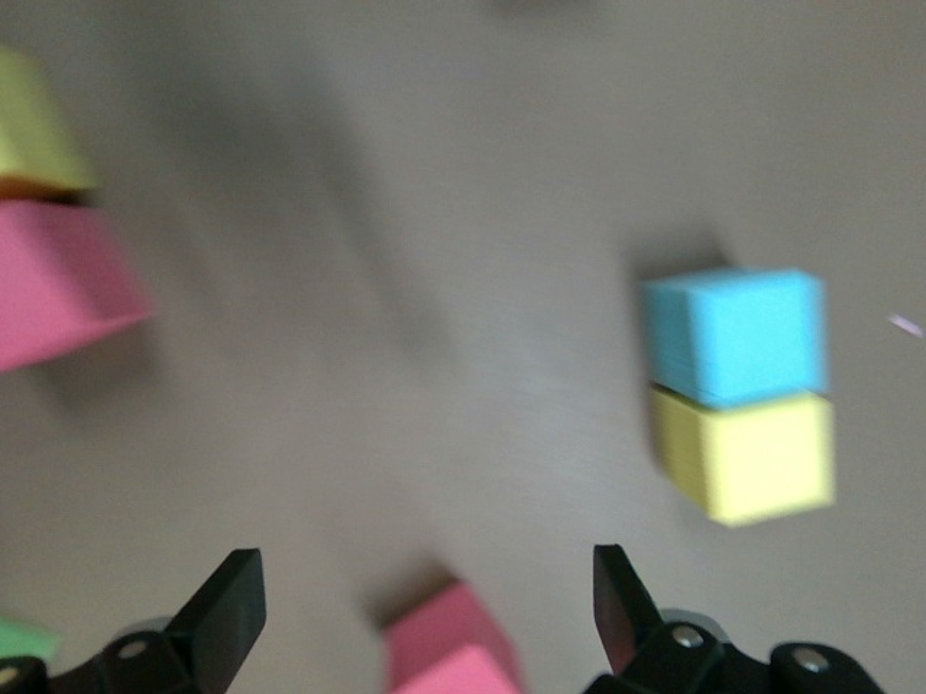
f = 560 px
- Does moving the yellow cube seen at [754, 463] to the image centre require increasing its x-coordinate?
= no
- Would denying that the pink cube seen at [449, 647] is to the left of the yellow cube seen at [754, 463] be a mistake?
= yes
